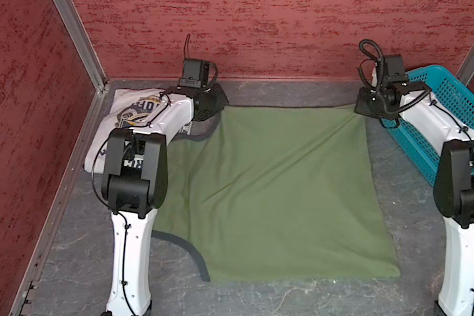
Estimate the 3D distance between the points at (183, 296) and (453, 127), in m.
0.647
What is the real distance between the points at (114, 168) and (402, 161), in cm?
77.6
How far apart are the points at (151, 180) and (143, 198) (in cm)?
3.1
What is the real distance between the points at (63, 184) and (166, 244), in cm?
37.8
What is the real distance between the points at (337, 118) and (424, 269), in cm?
42.5
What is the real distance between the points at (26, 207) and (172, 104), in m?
0.473
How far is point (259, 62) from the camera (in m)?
1.219
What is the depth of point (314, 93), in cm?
121.8
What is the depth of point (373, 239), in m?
0.906
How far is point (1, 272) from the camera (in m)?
0.807
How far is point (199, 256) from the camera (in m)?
0.858
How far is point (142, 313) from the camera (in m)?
0.663
